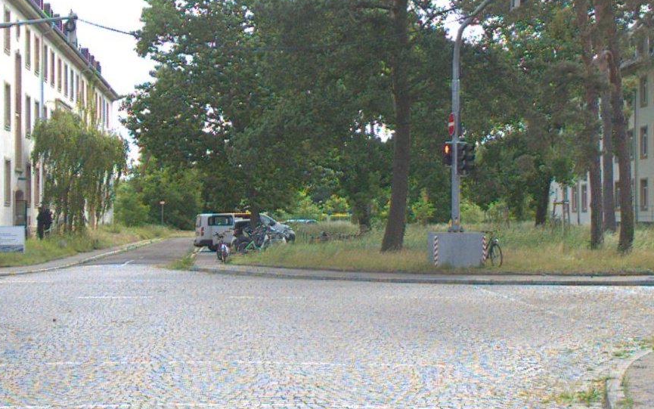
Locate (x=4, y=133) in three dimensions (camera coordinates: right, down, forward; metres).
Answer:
(-15.26, -3.21, 57.20)

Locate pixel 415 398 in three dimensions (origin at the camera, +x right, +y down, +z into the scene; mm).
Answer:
(777, 1623, 10772)

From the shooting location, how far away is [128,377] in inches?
463

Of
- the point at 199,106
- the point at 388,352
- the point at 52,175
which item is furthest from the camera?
the point at 52,175

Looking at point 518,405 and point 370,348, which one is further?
point 370,348

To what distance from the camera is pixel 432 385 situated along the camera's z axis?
11627 millimetres

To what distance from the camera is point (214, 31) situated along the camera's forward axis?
56039 mm

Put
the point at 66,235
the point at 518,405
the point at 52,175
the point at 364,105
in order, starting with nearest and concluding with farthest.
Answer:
the point at 518,405 → the point at 364,105 → the point at 66,235 → the point at 52,175

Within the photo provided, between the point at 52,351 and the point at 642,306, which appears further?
the point at 642,306

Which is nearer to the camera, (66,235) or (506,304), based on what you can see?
(506,304)

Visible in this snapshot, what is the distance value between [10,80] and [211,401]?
51330mm

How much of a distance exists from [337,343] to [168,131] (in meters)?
42.2

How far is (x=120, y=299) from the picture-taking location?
76.8ft

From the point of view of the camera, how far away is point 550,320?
1926cm

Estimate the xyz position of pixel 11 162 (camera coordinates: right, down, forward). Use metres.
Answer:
(-15.39, -1.98, 59.05)

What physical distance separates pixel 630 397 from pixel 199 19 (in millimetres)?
44847

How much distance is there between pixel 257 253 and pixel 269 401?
101 feet

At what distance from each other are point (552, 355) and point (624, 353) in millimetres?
1030

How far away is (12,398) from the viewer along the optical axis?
1070 cm

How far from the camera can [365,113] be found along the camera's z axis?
41.7 meters

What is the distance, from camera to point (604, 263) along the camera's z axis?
3380 centimetres

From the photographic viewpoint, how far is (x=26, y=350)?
14548 millimetres

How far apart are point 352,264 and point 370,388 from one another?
2451cm
